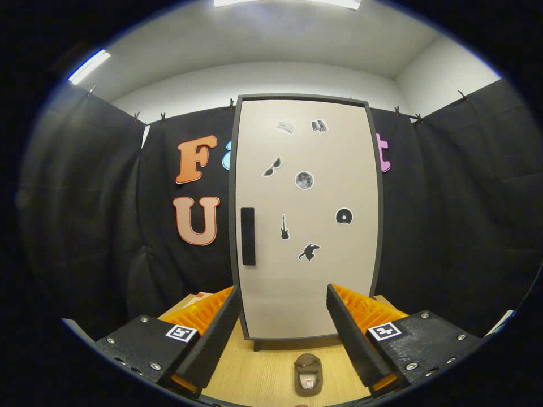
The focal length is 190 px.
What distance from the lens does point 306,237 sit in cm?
38.8

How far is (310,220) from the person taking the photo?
38.9cm

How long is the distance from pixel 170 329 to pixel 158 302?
4.220 ft

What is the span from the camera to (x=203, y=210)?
97.3 cm

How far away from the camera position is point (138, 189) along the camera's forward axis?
101.9cm

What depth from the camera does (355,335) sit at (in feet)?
0.22

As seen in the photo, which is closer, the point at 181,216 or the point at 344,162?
the point at 344,162

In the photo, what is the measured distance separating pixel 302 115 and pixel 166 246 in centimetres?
108.9

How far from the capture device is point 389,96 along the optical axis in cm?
97.0

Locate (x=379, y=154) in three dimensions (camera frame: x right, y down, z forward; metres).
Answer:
(0.263, -0.143, 0.389)

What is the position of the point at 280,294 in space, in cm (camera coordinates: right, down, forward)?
(1.8, 24.2, 38.5)

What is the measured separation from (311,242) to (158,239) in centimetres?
101.1

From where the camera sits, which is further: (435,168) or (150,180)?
(150,180)

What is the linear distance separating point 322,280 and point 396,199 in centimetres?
78.0

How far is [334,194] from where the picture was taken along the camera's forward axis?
39.0 cm

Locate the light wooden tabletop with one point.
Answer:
(267, 370)

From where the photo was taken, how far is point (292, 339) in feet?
1.25

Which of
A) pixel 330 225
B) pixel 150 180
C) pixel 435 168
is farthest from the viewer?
pixel 150 180
